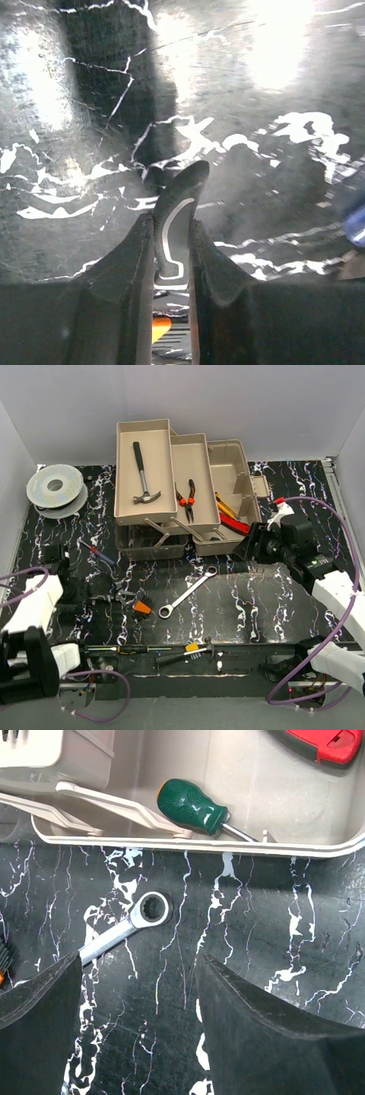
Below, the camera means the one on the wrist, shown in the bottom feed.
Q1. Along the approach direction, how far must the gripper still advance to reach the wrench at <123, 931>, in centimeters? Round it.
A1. 11 centimeters.

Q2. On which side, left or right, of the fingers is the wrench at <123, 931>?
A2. Left.

